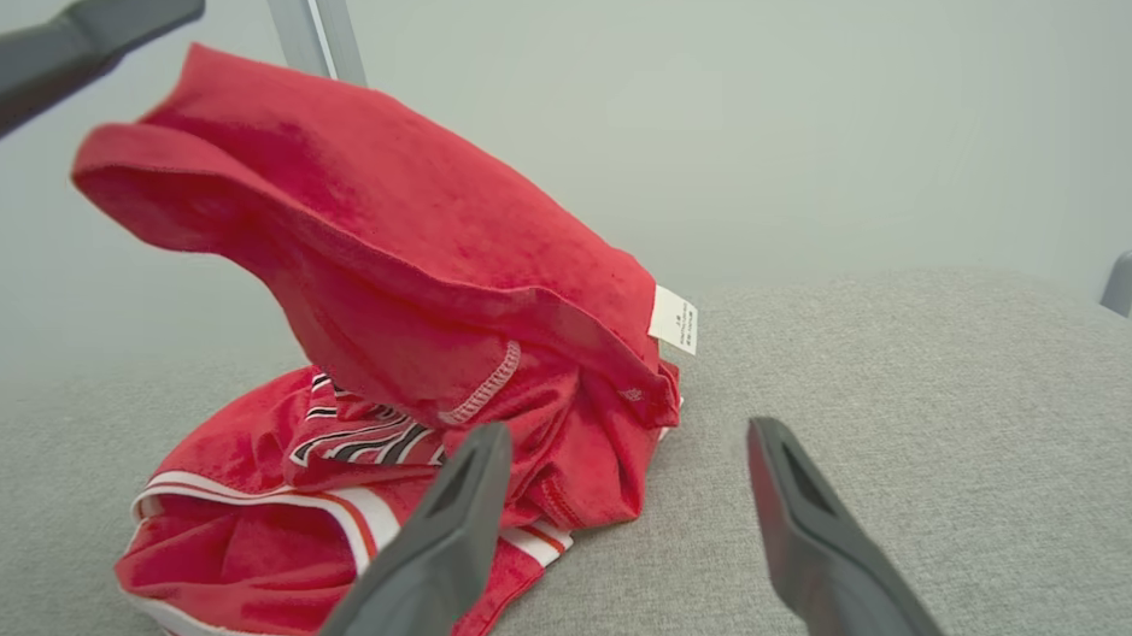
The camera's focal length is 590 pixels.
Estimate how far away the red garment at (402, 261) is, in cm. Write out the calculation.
Actual size ≈ 20.4 cm
Edges: (177, 85), (650, 454)
Size in the image = sqrt((650 - 177)^2 + (454 - 85)^2) = 600 px
Distance = focal length * actual size / size in the image = 590 * 20.4 / 600 = 20.1 cm
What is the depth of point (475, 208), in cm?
19.6
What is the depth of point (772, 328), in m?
0.395
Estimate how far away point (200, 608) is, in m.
0.188
